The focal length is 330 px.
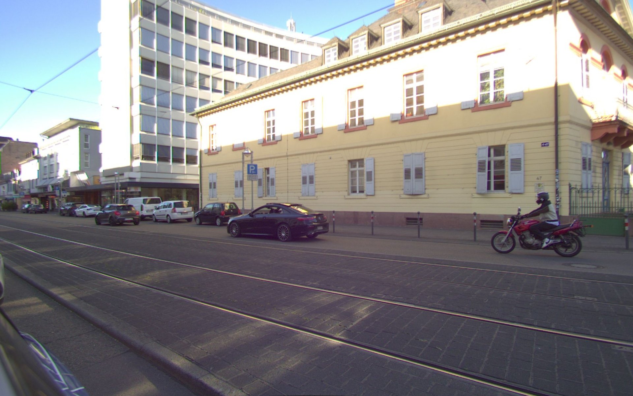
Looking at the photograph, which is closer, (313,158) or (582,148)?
(582,148)

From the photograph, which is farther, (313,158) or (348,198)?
(313,158)

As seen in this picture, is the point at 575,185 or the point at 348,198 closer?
the point at 575,185

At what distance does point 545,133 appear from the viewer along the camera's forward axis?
43.0ft

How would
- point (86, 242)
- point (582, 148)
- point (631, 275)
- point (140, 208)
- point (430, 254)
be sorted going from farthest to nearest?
1. point (140, 208)
2. point (582, 148)
3. point (86, 242)
4. point (430, 254)
5. point (631, 275)

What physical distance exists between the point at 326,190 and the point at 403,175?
494 cm

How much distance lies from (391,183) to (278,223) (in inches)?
296

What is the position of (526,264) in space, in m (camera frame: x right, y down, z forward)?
(4.86, 1.48, 7.46)

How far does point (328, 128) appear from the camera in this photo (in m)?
20.0

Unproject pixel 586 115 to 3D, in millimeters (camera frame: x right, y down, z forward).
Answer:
(11448, -3304, 13698)

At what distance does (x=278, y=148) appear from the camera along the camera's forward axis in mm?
22718

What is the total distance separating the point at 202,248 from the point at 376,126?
1162 cm

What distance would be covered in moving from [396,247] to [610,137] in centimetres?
1189

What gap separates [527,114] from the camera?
44.3ft

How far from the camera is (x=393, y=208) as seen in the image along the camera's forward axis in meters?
17.3

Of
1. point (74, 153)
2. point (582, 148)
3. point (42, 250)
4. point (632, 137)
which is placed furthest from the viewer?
point (74, 153)

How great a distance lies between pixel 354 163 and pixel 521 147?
852 centimetres

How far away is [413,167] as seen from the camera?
16.4 metres

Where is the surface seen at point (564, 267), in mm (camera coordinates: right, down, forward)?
(5265, 1433, 6832)

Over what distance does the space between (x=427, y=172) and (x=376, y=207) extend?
10.7 feet

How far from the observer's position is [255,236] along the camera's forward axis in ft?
43.0

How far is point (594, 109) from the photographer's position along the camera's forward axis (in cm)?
1421

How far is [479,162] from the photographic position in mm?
14505
